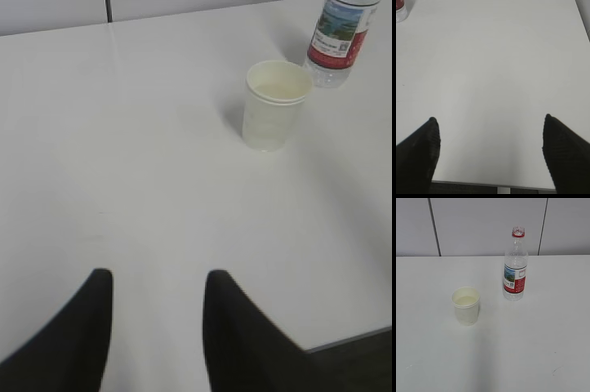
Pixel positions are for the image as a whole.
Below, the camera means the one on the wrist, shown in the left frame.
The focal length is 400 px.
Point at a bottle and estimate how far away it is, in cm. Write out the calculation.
Pixel: (341, 42)
Edge pixels: (314, 29), (361, 48)
Size in the image = sqrt((361 - 314)^2 + (48 - 29)^2) = 51 px
Actual size ≈ 6.2 cm
Distance from the camera = focal length * actual size / size in the image = 400 * 6.2 / 51 = 48.6 cm
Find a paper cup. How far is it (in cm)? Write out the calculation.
Pixel: (274, 104)
Edge pixels: (249, 145), (288, 61)
Size in the image = sqrt((288 - 249)^2 + (145 - 61)^2) = 93 px
Actual size ≈ 10.3 cm
Distance from the camera = focal length * actual size / size in the image = 400 * 10.3 / 93 = 44.3 cm
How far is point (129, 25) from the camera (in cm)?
67.7
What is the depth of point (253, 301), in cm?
35.7
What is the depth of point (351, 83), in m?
0.567
